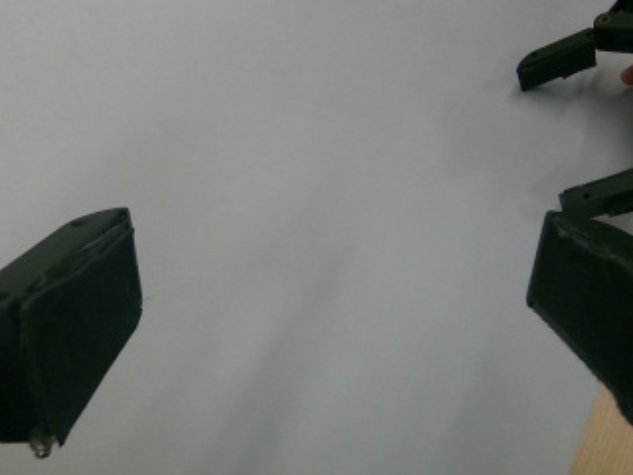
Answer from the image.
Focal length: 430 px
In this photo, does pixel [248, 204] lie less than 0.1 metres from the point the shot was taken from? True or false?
false
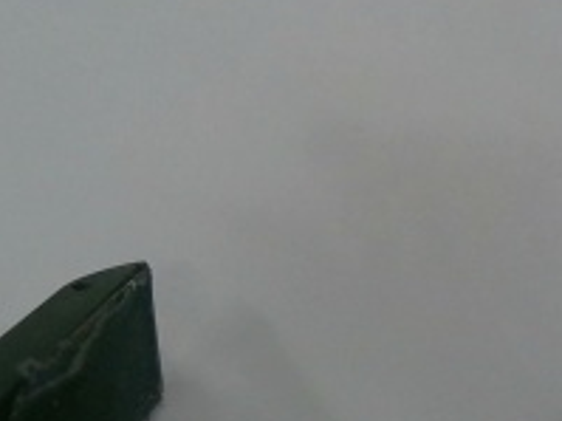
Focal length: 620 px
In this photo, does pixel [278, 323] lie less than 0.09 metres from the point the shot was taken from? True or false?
false
